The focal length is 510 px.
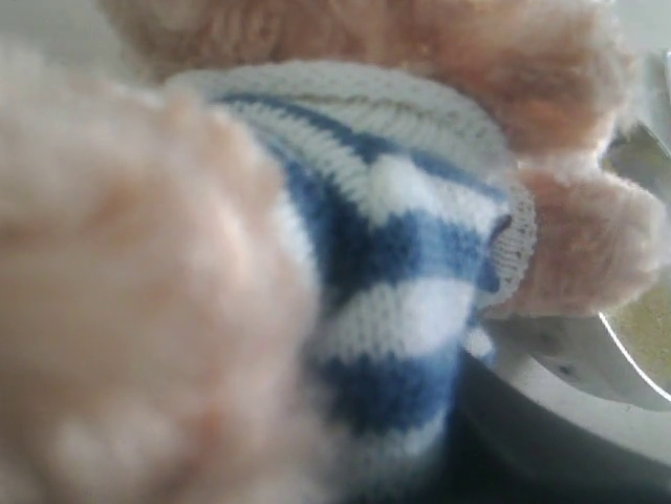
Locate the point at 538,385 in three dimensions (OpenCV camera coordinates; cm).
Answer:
(9.8, 7.5, 25.0)

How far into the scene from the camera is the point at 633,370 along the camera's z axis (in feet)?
0.61

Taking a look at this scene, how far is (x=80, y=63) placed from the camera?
0.600ft

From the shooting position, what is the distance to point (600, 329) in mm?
183

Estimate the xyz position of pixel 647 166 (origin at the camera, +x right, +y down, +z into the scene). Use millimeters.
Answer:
(157, -31, 262)

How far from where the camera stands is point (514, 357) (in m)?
0.24

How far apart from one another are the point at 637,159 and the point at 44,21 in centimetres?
26.8

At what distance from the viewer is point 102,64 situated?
0.610 ft

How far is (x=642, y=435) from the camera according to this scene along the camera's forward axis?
280mm

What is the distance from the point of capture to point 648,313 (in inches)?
9.18

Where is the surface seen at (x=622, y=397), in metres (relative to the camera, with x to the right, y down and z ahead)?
(0.118, 0.069, 0.213)

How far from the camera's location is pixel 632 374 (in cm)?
18.8

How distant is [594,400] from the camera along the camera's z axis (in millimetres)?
268
